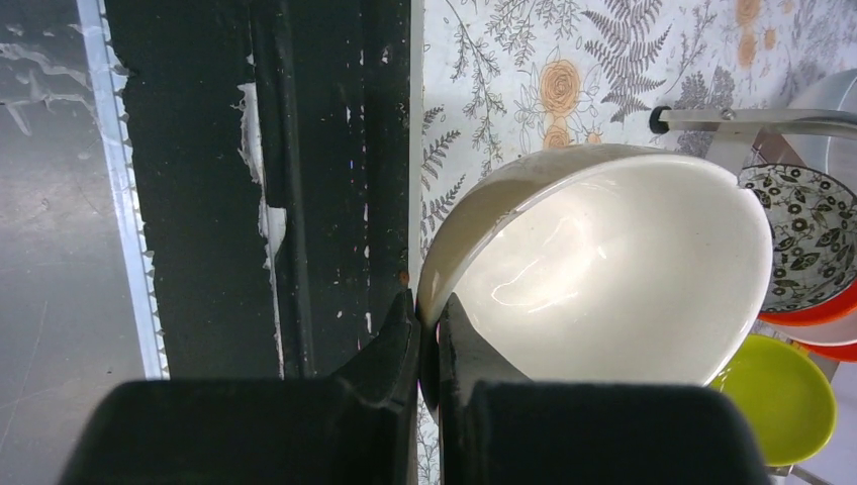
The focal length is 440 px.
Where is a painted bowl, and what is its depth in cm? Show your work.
Location: (807, 202)
Edge pixels: (793, 166), (818, 304)
Size in the image = sqrt((818 - 793)^2 + (304 - 166)^2) = 140 px
Actual size ≈ 10.5 cm
Depth = focal length * actual size / size in the image = 440 * 10.5 / 140 = 33.0 cm
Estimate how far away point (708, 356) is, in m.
0.158
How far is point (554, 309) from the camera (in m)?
0.189
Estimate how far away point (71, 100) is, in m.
0.191
